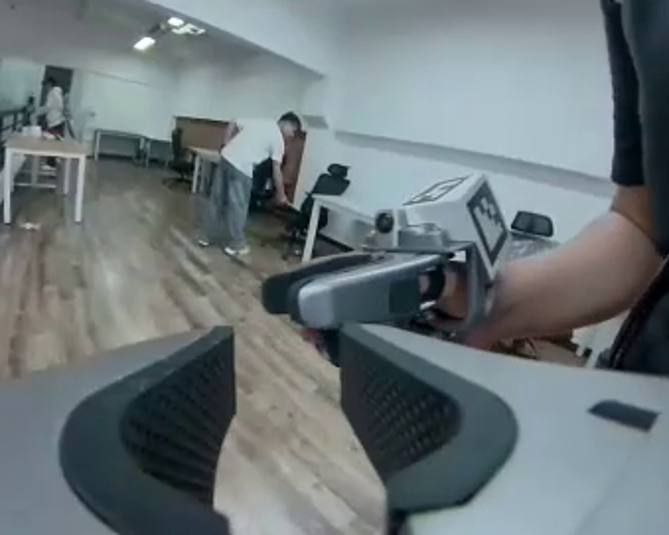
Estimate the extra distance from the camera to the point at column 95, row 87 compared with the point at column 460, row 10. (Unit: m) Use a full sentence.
The offset in depth of the point at column 95, row 87 relative to the point at column 460, row 10 is 1.67 m.
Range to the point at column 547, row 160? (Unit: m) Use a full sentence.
The photo places the point at column 547, row 160 at a depth of 2.19 m.
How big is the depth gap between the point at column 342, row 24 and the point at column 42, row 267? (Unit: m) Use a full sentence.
From the camera, the point at column 342, row 24 is more distant than the point at column 42, row 267 by 1.37 m.
